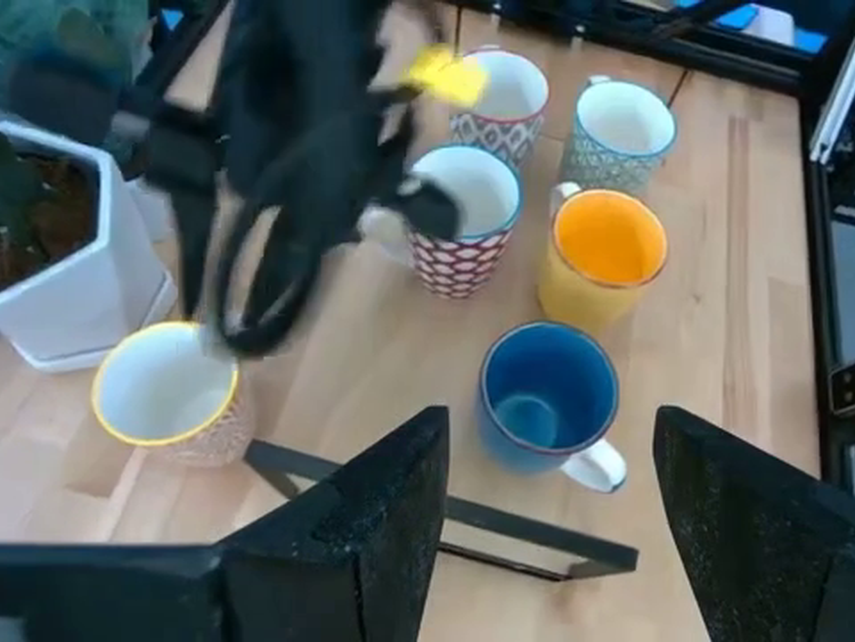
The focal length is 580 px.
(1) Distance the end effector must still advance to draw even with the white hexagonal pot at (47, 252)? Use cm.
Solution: Still 27.0 centimetres.
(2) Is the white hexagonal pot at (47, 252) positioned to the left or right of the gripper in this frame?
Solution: Left, I think.
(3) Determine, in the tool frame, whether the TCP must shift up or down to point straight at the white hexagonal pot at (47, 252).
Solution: You'd move down.
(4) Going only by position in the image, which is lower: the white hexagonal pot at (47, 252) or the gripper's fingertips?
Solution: The gripper's fingertips are lower in the image.
